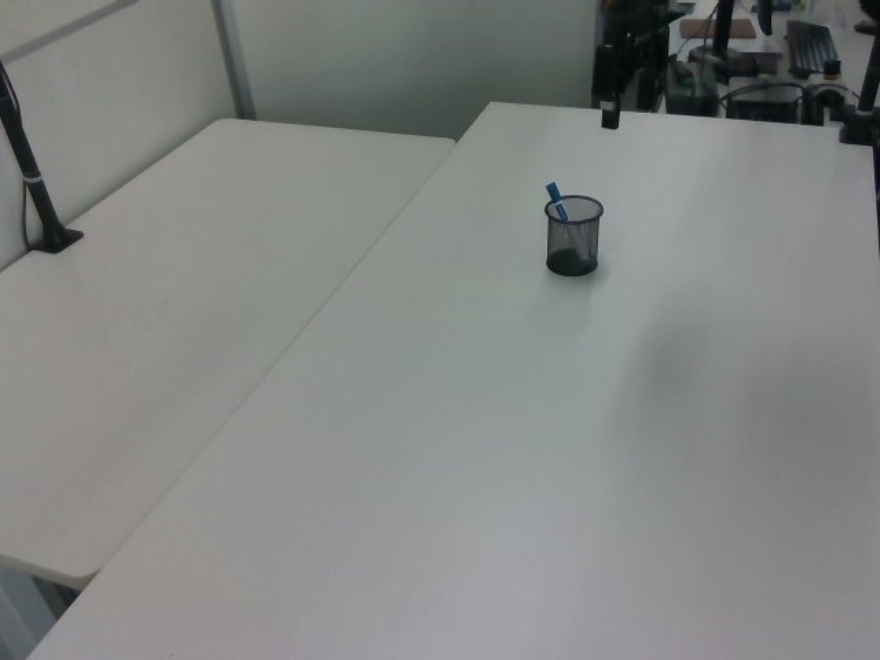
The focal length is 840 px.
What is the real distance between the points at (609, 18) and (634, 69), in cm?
6.7
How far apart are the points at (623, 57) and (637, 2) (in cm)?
6.4
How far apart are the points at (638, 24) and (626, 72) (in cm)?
5.7
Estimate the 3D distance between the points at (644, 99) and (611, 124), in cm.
9.9
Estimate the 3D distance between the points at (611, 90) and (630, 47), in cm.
5.9
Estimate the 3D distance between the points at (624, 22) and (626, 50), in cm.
3.1
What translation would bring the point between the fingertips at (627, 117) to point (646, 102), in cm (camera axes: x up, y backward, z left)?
2.5, -2.1, -3.0
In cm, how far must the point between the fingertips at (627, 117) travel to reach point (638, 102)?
4.5
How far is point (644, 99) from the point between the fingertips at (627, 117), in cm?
4.5
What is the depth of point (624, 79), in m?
1.022
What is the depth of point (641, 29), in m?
0.996
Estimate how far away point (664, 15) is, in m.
1.000
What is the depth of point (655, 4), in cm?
98.4
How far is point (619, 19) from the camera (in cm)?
100.0
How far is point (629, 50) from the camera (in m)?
1.013
